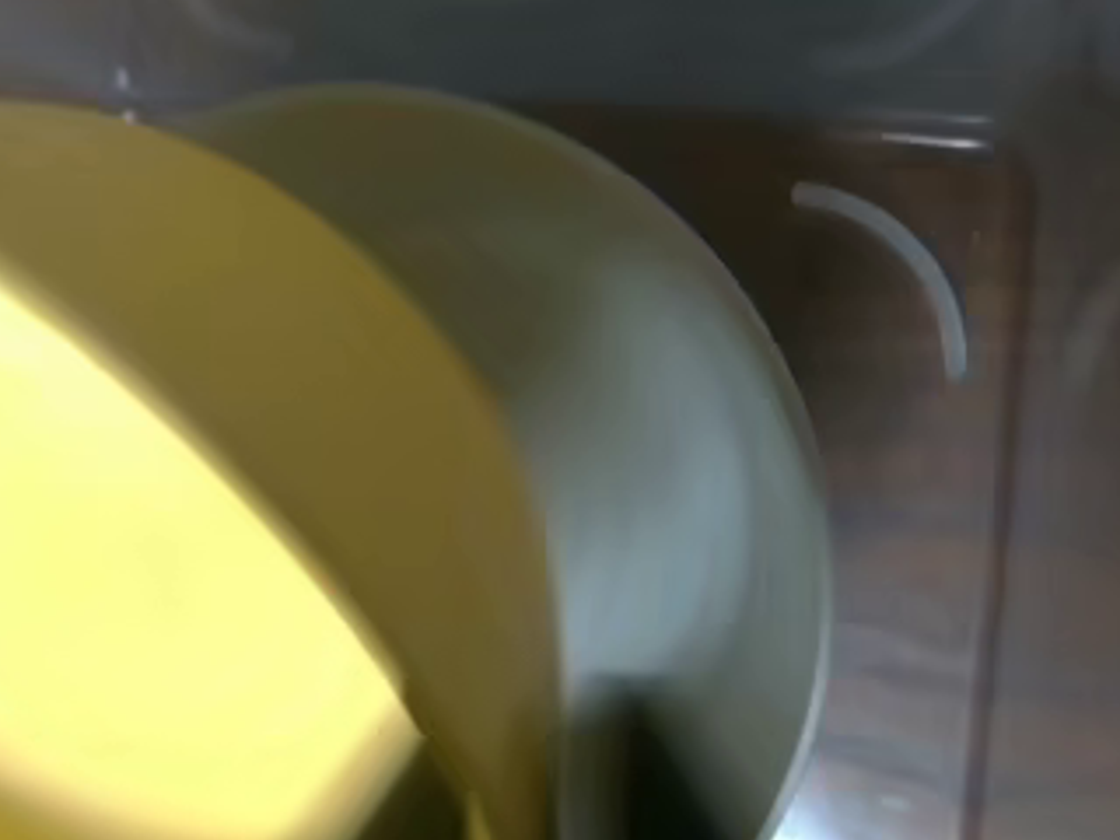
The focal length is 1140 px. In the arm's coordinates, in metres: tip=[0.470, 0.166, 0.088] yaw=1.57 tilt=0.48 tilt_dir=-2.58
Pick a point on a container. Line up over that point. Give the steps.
Container: pixel (1002, 29)
Going straight down, the gripper lands at: (692, 550)
Offset right in the picture ~ 0.046 m
Offset up in the picture ~ 0.082 m
Picture right, in the arm's axes = (cos(yaw), sin(yaw)) = (cos(1.57), sin(1.57)) = (0.001, 1.000)
Picture up, in the arm's axes = (-sin(yaw), cos(yaw)) = (-1.000, 0.001)
Move = offset right * picture right + offset up * picture up = 0.046 * (0.001, 1.000) + 0.082 * (-1.000, 0.001) = (-0.082, 0.046) m
New position = tip + move = (0.470, 0.166) + (-0.082, 0.046) = (0.388, 0.212) m
Length of the move = sqrt((-0.082)**2 + 0.046**2) = 0.094 m
Lined up before the move (within 0.02 m)? 0.094 >= 0.02, so no
